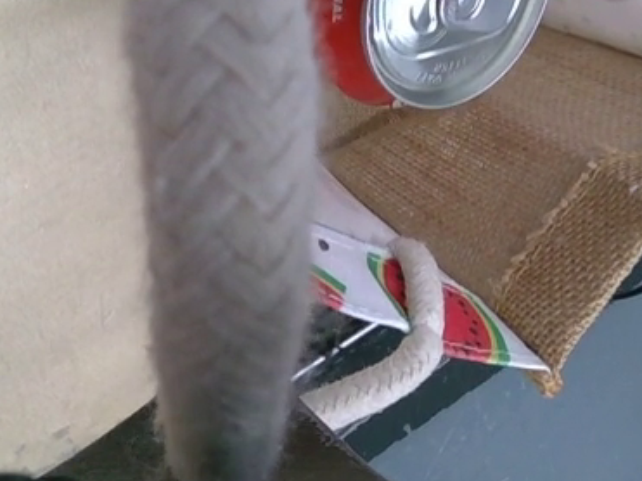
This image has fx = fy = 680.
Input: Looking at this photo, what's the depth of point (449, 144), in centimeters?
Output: Approximately 25.0 cm.
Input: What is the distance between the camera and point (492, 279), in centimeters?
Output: Point (492, 279) sits about 20.4 cm away.
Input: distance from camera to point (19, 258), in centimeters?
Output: The camera is 26.0 cm from point (19, 258).
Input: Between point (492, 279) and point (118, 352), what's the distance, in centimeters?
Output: I'd say 18.4 cm.
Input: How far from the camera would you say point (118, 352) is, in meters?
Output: Looks like 0.310 m.
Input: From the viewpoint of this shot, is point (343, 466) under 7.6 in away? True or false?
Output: True
